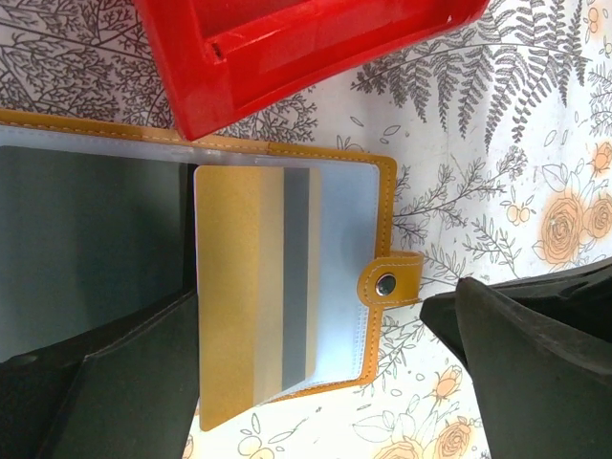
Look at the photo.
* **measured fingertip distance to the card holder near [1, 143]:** 11 centimeters.
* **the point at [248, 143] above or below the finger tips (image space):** Above.
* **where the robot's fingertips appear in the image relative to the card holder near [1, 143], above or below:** Below.
